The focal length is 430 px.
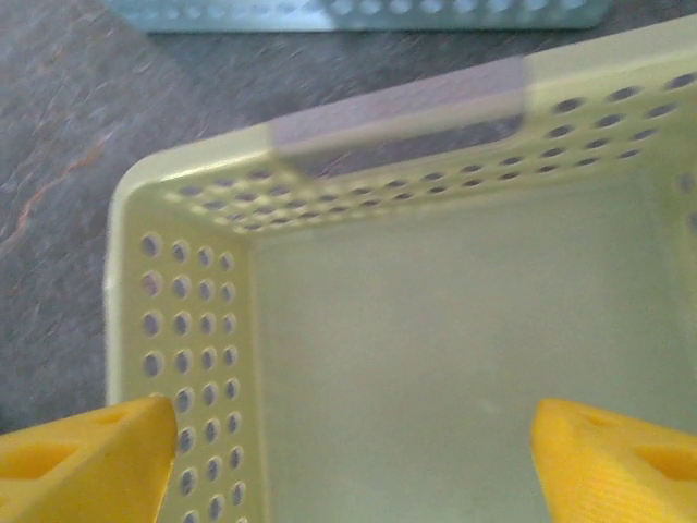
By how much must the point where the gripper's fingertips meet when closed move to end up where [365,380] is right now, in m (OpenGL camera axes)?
(0.006, -0.023, -0.107)

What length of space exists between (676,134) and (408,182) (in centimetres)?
9.5

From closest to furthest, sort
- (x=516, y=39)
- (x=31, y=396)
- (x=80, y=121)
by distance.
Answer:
(x=516, y=39), (x=31, y=396), (x=80, y=121)

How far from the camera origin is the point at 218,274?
0.198m

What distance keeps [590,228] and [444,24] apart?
12.0cm

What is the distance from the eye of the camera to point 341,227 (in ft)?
0.707

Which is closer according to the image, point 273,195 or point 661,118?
point 661,118

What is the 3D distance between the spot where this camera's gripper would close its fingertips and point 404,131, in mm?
84

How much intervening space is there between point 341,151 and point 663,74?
0.303 ft

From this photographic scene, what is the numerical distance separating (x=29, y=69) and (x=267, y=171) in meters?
0.263

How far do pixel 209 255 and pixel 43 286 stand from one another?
148 millimetres

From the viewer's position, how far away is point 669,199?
0.177 m

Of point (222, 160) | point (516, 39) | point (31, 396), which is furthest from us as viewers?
point (31, 396)

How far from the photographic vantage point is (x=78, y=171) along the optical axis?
0.270 meters

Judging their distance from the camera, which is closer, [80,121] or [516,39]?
[516,39]

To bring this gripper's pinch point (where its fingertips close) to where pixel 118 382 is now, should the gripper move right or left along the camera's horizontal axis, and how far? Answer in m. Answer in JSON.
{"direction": "left", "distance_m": 0.079}

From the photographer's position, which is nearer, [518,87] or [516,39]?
[518,87]

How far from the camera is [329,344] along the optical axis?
20.8cm

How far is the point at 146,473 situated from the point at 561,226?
178 millimetres

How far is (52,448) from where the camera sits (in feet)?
0.233

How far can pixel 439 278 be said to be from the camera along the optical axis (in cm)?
19.8

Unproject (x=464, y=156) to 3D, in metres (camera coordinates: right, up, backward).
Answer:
(0.041, 0.037, -0.155)

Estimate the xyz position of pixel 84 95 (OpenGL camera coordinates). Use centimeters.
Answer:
(-17.8, 10.8, -27.9)

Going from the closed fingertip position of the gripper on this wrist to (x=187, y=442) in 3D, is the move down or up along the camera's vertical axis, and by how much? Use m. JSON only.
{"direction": "down", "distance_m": 0.037}

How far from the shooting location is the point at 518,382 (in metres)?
0.182

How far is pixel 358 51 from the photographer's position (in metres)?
0.228

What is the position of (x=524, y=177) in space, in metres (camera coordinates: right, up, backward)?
(0.073, 0.034, -0.181)
